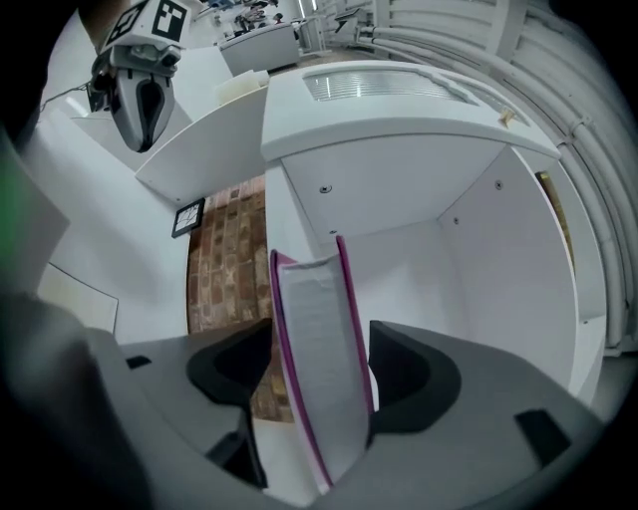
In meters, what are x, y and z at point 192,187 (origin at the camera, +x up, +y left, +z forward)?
(0.215, 0.436, 0.410)

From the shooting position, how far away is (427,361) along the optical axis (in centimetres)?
3.7

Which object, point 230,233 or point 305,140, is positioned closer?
point 305,140

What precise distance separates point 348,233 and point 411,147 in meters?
0.207

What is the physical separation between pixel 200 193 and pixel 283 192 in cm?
54.8

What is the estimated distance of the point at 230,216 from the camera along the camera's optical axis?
1.664 ft

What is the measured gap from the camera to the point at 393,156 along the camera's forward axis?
0.132 m

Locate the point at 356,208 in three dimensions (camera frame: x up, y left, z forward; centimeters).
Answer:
(6.3, -5.7, 22.3)

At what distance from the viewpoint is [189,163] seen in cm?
32.6

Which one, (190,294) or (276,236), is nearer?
(276,236)

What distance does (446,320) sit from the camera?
253 millimetres

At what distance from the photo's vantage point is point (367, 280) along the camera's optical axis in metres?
0.308

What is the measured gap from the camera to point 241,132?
301 mm

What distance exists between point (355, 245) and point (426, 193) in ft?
0.580

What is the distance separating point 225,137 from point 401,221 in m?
0.476

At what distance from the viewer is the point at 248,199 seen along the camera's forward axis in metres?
0.515

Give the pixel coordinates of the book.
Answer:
(324, 369)

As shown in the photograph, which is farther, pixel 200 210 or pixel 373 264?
pixel 200 210
